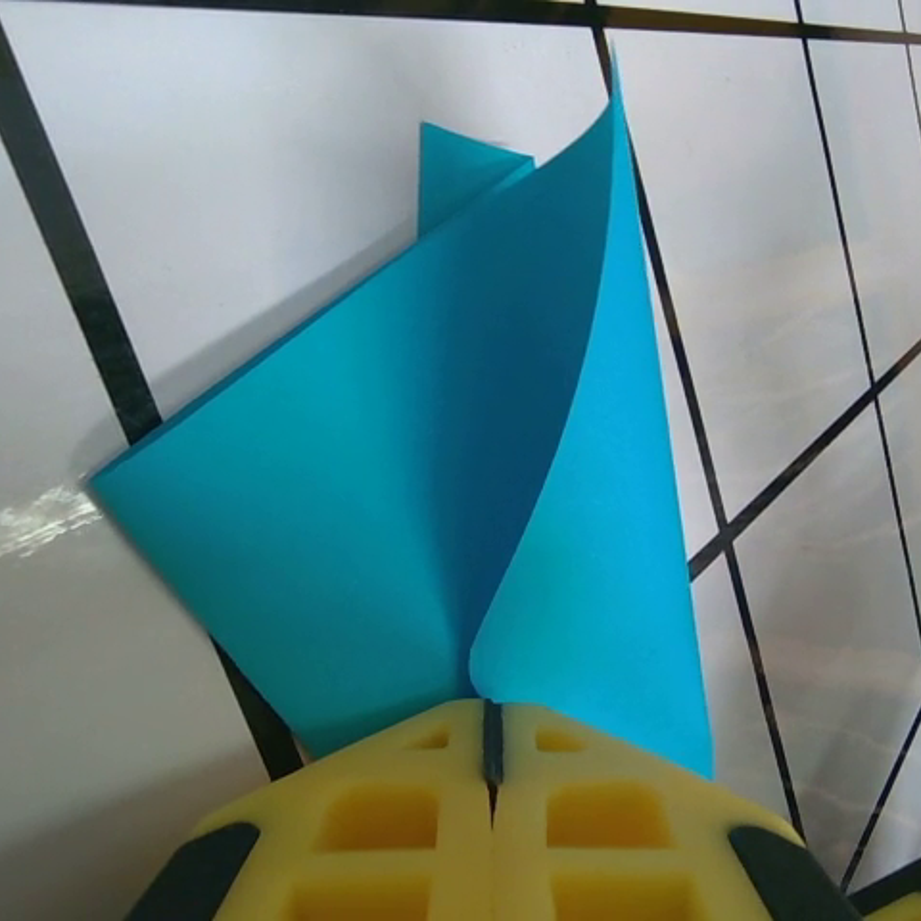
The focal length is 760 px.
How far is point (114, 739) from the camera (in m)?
0.071
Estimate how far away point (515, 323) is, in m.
0.089
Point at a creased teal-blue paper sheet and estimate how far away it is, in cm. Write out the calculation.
Position in the image: (415, 513)
Endpoints: (107, 510), (666, 433)
Size in the image = sqrt((666 - 107)**2 + (510 - 433)**2) = 564 px
Actual size ~ 6.7 cm
Depth = focal length * actual size / size in the image = 760 * 6.7 / 564 = 9.0 cm
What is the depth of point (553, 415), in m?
0.089
